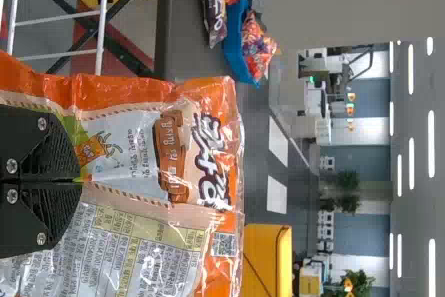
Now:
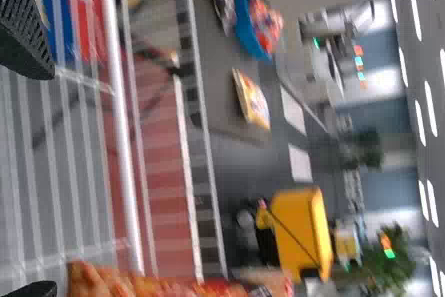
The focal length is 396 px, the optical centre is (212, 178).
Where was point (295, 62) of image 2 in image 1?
[288, 95]
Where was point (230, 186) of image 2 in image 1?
hidden
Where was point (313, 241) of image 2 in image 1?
[274, 279]
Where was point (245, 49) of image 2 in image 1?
[231, 69]
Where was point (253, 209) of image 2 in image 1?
hidden
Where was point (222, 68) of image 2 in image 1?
hidden
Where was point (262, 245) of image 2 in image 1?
hidden
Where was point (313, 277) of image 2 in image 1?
out of view
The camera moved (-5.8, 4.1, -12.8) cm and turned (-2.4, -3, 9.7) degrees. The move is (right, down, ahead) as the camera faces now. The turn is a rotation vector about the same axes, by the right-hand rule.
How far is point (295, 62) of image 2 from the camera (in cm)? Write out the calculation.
In image 1: (288, 95)
Lens distortion: small
With the camera's turn undone = (288, 95) rotated by (2.4, 3, -9.7) degrees = (294, 63)
Shift in x = 294 − 295 = -1 px, too small to triangulate
Depth by eye ≈ 608.9 cm
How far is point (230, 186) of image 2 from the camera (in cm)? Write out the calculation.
In image 1: hidden, so can't triangulate
Depth by eye ≈ 340.9 cm
